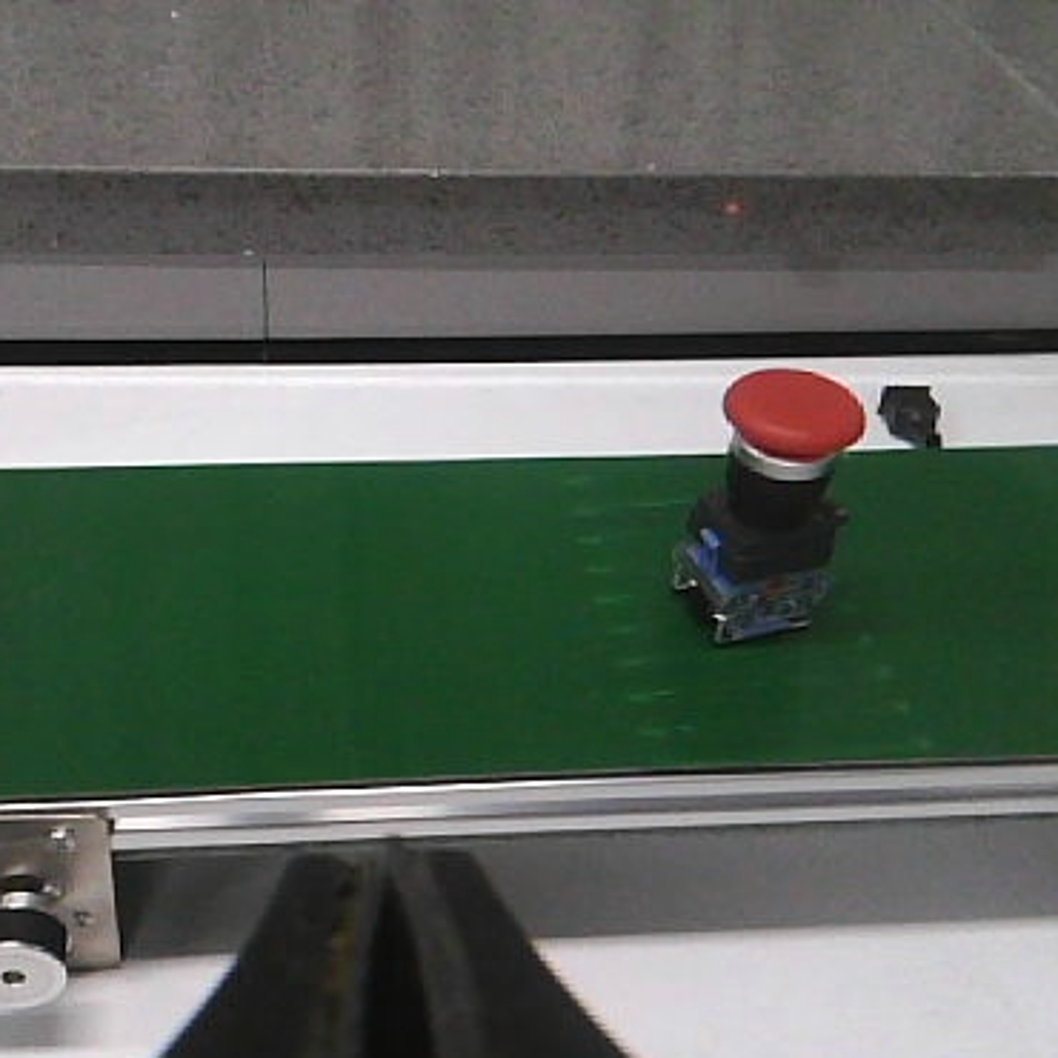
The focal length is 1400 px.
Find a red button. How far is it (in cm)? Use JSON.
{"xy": [787, 413], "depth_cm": 38.0}
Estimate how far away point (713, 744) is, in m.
0.388
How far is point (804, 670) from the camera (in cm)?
41.0
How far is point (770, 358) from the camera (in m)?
0.683
